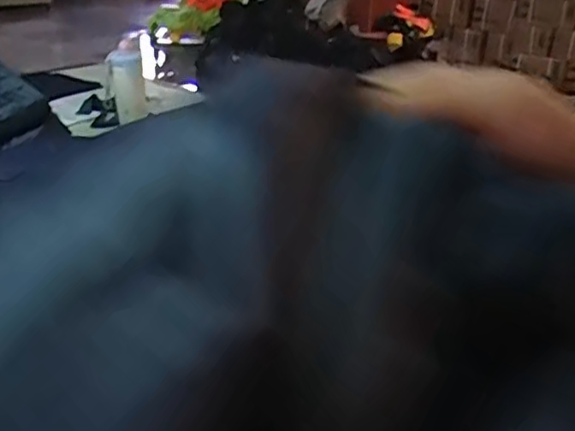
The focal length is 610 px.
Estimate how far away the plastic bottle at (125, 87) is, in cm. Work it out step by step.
Edge pixels: (122, 49), (132, 121)
True span ≈ 18.8 cm
Span in the image = √((132 - 122)² + (121 - 49)²) = 73 px
Distance from the camera = focal length · true span / span in the image = 610 · 18.8 / 73 = 157.1 cm
